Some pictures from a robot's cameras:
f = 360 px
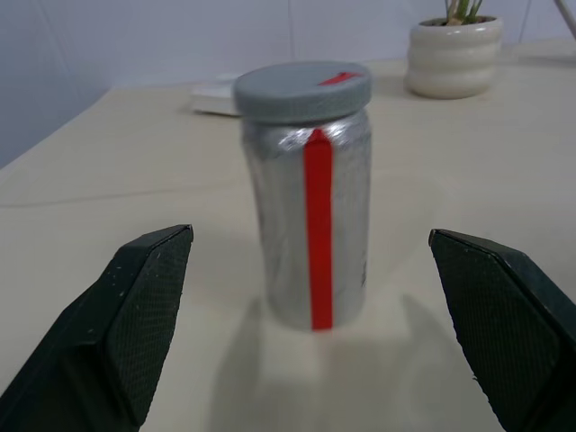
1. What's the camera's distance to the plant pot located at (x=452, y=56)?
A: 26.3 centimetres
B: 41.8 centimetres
B
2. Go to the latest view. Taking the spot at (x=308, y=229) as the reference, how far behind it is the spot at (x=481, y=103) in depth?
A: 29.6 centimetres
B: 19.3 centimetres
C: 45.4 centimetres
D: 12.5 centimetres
A
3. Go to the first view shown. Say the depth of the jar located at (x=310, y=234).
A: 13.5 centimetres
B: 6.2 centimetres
A
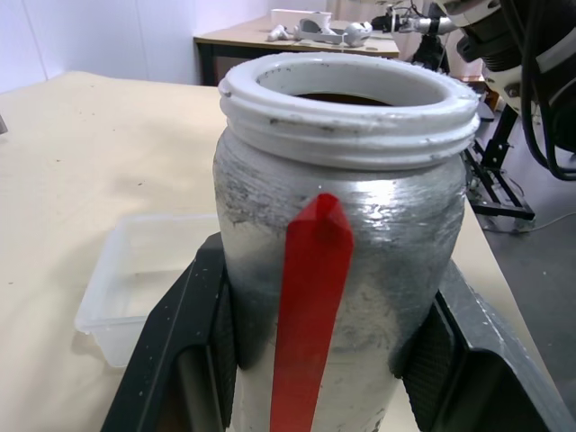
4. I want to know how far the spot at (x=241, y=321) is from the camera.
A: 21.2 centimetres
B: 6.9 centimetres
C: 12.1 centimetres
B
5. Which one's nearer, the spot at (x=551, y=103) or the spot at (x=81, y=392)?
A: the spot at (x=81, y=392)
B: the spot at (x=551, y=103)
A
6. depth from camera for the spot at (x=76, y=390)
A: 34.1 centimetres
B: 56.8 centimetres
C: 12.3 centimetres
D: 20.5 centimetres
D
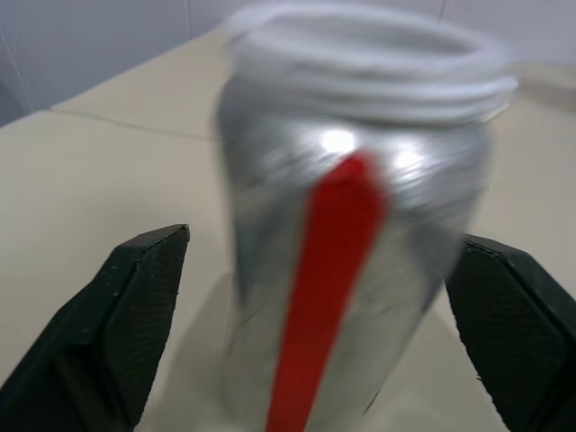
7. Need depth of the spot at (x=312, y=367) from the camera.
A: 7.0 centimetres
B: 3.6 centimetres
A
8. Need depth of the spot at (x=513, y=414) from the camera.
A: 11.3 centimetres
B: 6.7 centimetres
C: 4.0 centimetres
B
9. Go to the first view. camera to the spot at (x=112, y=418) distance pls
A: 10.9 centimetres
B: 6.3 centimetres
B
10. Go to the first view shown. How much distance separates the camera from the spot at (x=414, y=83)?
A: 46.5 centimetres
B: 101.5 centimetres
A
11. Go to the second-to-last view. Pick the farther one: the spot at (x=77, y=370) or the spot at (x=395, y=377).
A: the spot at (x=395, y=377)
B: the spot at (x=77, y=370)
B
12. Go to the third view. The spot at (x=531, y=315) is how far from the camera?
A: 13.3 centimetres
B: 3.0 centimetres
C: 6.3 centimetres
C
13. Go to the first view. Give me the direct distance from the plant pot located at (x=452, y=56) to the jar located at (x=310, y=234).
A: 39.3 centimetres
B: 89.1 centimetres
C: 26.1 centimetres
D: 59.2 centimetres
A
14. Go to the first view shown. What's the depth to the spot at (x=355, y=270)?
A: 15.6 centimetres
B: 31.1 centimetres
A
